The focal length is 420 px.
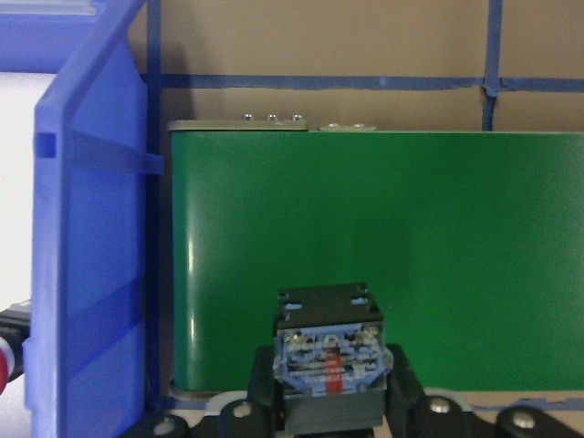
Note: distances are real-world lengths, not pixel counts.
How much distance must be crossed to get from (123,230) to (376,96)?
0.641 ft

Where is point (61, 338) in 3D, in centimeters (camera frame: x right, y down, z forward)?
(-9.8, 5.0, 17.7)

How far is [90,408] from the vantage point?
0.720 feet

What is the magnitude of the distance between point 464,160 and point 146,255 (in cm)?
22.1

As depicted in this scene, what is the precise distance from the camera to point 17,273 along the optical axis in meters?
0.281

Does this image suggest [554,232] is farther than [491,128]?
No

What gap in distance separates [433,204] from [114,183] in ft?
0.592

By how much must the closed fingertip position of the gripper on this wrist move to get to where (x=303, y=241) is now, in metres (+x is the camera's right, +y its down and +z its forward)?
(-0.007, -0.046, 0.079)

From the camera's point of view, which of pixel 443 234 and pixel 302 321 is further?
pixel 443 234

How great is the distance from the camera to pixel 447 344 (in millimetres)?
242

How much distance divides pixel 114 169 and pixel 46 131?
5.6cm

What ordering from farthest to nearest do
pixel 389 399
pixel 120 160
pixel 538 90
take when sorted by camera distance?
1. pixel 538 90
2. pixel 120 160
3. pixel 389 399

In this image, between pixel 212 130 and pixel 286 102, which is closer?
pixel 212 130

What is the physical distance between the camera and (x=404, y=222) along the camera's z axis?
0.785 ft

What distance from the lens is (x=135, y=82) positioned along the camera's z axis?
27.4cm

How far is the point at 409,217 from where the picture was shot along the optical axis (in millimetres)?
239

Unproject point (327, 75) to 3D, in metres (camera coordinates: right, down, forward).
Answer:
(0.024, -0.105, 0.306)

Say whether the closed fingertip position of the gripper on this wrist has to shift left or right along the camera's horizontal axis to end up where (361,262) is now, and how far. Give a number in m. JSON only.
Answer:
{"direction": "right", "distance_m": 0.026}

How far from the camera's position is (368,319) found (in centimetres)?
13.2

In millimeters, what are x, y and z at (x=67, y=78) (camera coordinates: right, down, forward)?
(-99, -62, 184)

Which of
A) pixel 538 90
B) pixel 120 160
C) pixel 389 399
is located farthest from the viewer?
pixel 538 90

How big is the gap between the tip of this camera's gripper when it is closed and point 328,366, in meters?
0.036

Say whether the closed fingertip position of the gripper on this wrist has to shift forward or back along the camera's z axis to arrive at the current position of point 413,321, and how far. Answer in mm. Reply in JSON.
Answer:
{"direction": "forward", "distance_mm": 81}

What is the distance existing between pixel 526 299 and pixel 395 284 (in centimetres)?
7.7

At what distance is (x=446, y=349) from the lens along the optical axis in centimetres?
24.2

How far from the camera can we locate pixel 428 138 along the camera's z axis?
236mm

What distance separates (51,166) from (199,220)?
83 millimetres
